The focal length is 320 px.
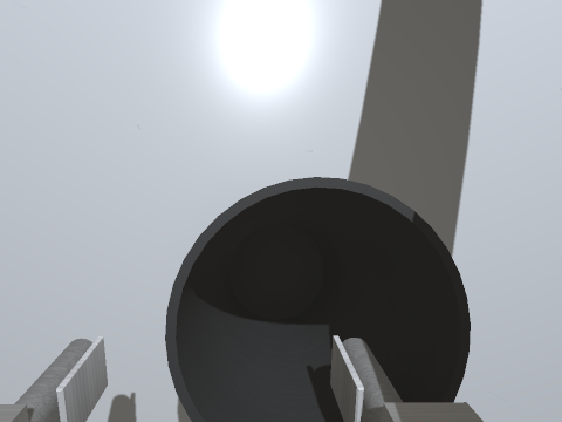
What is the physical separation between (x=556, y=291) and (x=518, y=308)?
2.8cm

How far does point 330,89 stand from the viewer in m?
0.202

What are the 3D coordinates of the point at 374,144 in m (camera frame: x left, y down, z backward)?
(-0.057, -0.041, -0.205)

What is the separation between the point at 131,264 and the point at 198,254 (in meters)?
0.116

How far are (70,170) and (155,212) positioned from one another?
0.056 metres

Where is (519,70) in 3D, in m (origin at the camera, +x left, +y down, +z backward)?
(-0.151, -0.090, -0.220)

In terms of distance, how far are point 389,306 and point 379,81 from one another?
0.142 meters

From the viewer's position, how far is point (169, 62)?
187mm

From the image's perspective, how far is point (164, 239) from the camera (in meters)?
0.185

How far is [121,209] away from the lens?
18.2 cm

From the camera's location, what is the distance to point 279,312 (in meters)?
0.190

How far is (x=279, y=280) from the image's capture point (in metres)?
0.191

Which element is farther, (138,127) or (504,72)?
(504,72)

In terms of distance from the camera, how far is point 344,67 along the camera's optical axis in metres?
0.203

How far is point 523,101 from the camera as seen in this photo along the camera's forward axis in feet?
0.721

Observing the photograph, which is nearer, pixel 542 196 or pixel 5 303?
pixel 5 303
